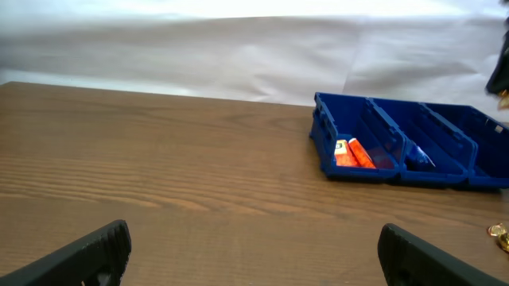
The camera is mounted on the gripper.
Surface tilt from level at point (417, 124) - 89 degrees
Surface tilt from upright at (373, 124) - 2 degrees
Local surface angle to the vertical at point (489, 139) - 0 degrees
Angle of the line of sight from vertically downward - 58 degrees
